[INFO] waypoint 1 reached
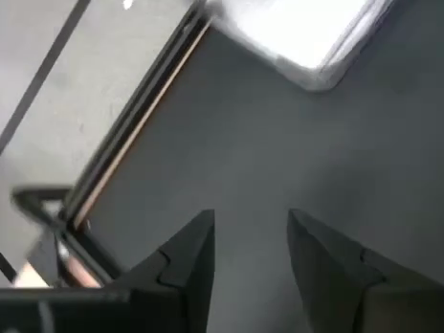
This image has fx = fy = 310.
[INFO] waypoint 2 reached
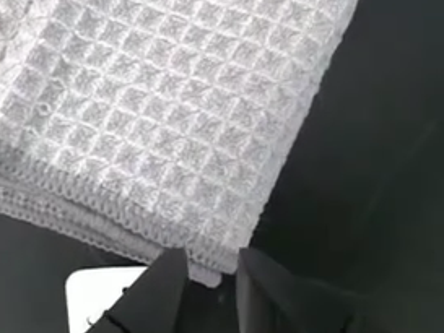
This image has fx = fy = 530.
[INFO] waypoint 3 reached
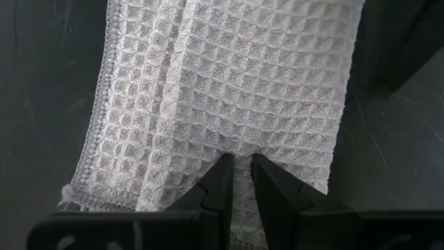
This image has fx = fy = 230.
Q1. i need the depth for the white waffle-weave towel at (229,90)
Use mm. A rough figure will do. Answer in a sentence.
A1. The estimated depth of the white waffle-weave towel at (229,90) from the camera is 99 millimetres.

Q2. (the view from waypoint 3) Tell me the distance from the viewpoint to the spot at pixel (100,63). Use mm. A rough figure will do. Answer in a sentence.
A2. From the lens, the spot at pixel (100,63) is about 98 millimetres away.

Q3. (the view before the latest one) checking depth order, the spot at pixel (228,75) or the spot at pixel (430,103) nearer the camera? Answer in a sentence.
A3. Of the spot at pixel (228,75) and the spot at pixel (430,103), the lower depth value goes to the spot at pixel (228,75).

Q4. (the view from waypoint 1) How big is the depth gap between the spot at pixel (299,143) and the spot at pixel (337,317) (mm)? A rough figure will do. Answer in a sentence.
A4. Along the optical axis, the spot at pixel (299,143) lies beyond the spot at pixel (337,317) by 270 millimetres.

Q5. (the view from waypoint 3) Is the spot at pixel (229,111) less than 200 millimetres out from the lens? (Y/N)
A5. Y

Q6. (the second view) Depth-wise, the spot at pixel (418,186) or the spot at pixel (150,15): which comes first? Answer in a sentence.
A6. Of the spot at pixel (150,15) and the spot at pixel (418,186), the one nearer the lens is the spot at pixel (150,15).

